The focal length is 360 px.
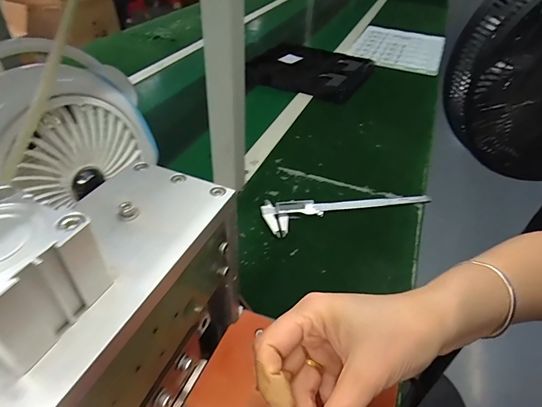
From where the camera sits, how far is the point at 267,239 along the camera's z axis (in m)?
0.53

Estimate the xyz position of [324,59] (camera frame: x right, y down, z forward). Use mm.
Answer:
(152, -410, 1028)

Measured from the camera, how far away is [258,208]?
575mm

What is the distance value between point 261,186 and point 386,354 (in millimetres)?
459

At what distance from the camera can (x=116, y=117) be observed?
1.348ft

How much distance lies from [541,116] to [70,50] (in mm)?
628

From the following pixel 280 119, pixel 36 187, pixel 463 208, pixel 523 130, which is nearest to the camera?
pixel 36 187

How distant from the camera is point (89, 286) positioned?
0.16m

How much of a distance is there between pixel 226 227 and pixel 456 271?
0.546 feet

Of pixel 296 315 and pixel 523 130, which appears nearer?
pixel 296 315

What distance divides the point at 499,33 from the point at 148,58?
885 mm

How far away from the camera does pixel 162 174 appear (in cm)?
24.1

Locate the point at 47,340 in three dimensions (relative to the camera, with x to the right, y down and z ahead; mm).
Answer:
(-90, 55, 146)

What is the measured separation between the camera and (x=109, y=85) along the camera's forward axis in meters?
0.41

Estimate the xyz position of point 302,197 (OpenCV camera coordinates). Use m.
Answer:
(0.052, -0.010, 0.598)

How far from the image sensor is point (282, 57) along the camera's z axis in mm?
1029

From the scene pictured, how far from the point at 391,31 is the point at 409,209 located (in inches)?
36.06

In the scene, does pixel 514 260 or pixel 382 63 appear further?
pixel 382 63

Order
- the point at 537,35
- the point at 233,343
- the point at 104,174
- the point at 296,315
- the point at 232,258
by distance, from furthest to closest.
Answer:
the point at 537,35 > the point at 104,174 > the point at 233,343 > the point at 232,258 > the point at 296,315

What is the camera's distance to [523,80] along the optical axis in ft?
2.08

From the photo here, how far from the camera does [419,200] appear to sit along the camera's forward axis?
617 mm

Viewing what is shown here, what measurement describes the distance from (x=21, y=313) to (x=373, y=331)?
0.560ft

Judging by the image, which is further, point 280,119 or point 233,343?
point 280,119
